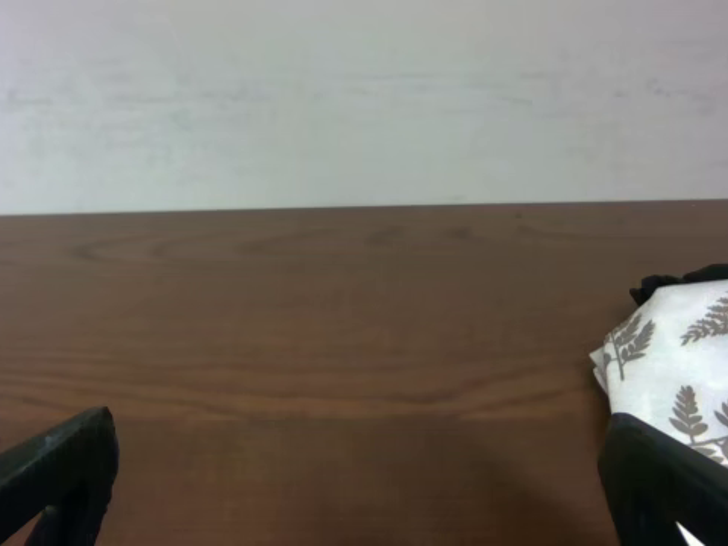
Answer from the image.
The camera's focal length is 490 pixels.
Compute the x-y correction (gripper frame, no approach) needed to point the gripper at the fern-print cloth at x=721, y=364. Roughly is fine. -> 186 mm to the right and 77 mm down
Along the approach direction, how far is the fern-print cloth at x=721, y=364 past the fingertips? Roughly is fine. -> 138 mm
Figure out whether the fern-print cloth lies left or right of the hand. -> right
